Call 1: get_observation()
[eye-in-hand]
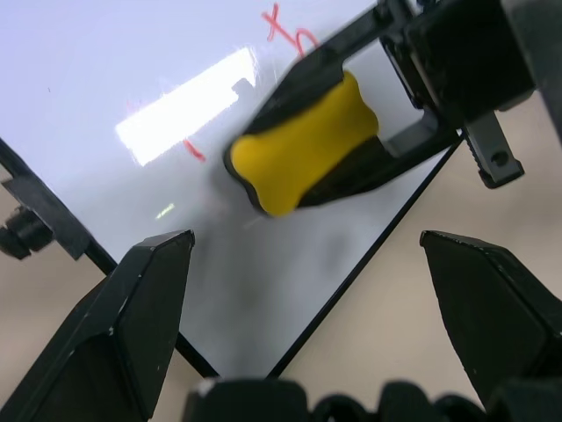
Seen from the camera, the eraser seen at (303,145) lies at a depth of 130mm.
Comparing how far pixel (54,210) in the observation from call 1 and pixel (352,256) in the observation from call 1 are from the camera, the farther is pixel (352,256) in the observation from call 1.
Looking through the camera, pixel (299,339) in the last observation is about 157mm away.
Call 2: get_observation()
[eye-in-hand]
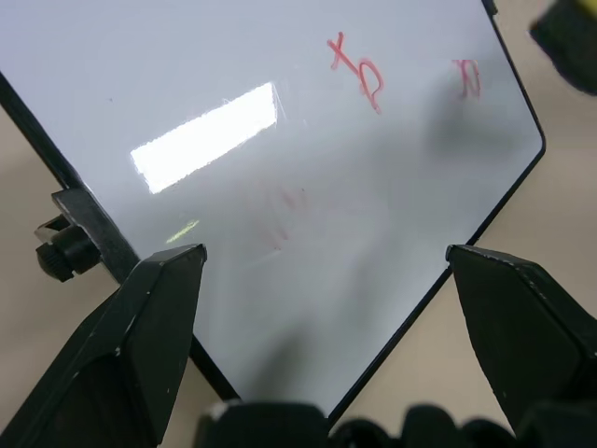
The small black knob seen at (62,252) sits 92mm from the camera.
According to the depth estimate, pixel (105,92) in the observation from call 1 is 122mm from the camera.
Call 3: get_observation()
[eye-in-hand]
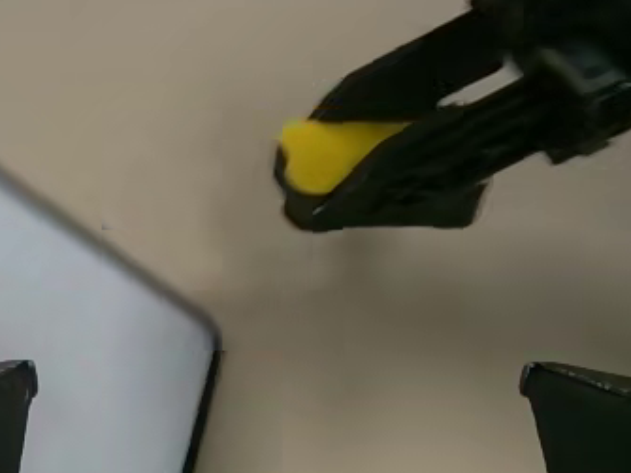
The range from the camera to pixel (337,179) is 233mm.
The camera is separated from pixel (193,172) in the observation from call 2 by 125mm.
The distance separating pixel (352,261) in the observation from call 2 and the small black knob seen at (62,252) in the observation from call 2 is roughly 107mm.
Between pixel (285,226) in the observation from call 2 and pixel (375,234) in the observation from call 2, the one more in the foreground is pixel (285,226) in the observation from call 2.
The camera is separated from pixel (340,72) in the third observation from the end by 123mm.
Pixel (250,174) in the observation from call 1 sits 129mm from the camera.
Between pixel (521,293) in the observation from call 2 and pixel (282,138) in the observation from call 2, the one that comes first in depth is pixel (521,293) in the observation from call 2.
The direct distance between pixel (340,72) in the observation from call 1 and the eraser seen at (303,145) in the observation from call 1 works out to 29mm.
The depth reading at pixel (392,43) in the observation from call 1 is 121mm.
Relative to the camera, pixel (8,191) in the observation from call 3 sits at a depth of 222mm.
